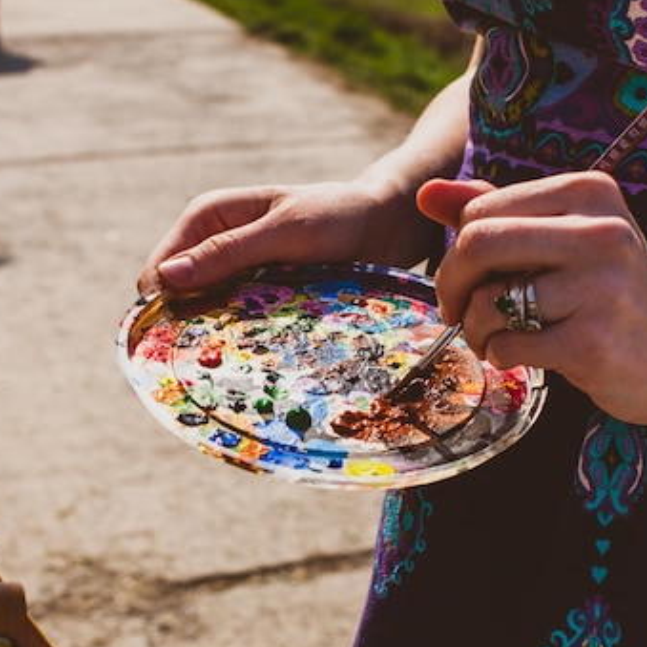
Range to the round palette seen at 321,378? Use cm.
109.2

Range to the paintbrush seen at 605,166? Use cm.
98.3

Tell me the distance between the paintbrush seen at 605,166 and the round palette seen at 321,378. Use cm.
19.8

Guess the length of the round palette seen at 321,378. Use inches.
8.6

